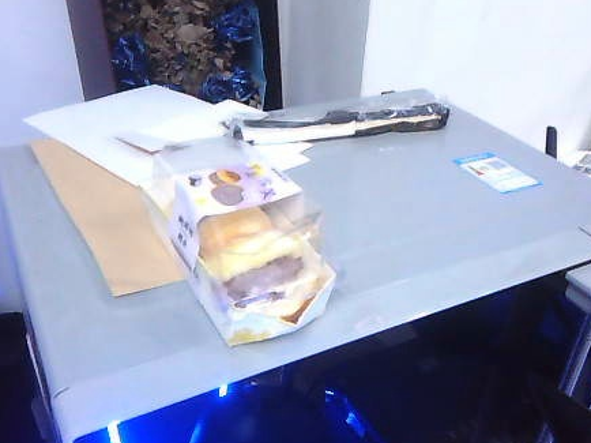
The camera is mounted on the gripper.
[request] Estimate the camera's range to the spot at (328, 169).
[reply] Roughly 510 millimetres from the viewpoint.
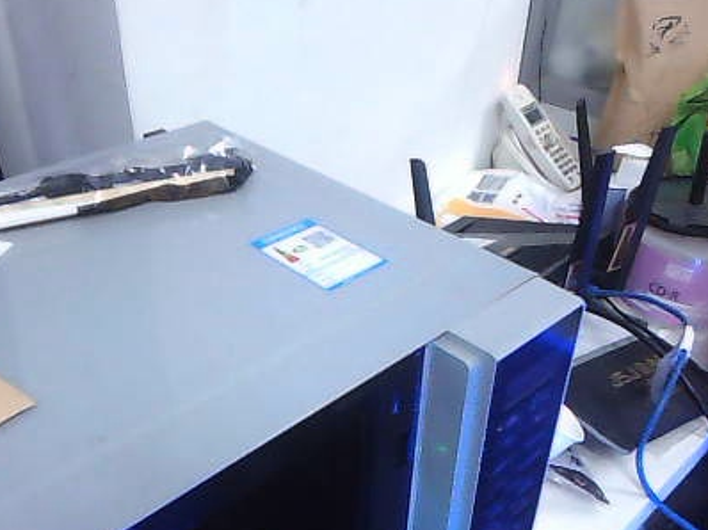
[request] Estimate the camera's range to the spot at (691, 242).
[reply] Roughly 843 millimetres from the viewpoint.
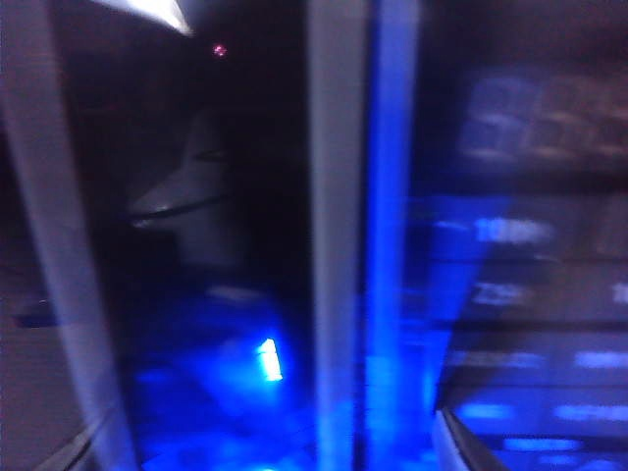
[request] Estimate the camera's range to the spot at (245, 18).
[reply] Roughly 80 millimetres from the viewpoint.
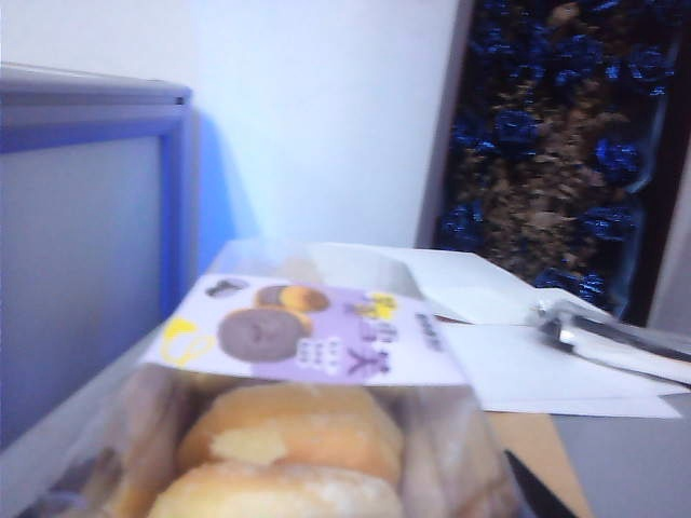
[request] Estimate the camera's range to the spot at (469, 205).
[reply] Roughly 473 millimetres from the viewpoint.
